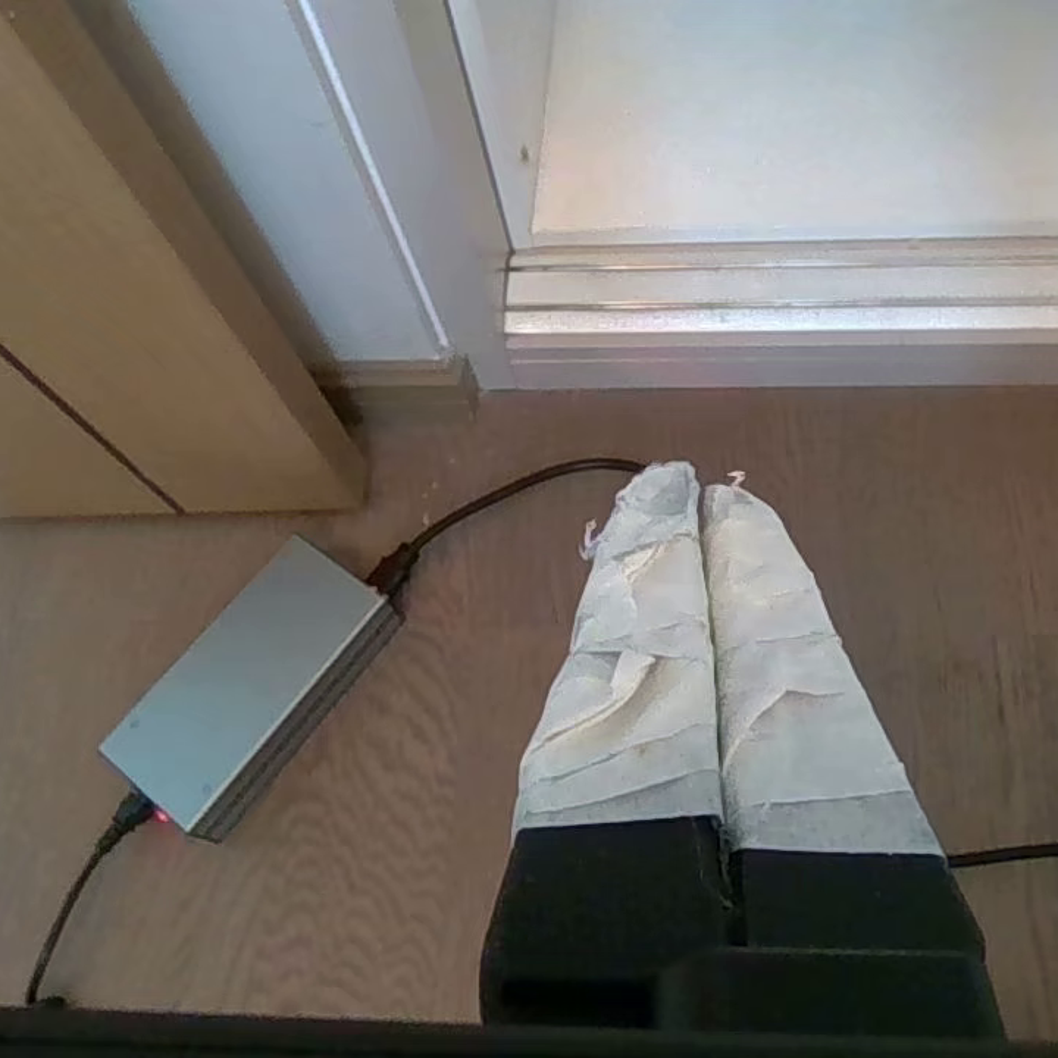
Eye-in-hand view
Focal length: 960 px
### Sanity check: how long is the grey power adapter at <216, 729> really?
20.4 centimetres

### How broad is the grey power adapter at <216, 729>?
10.8 centimetres

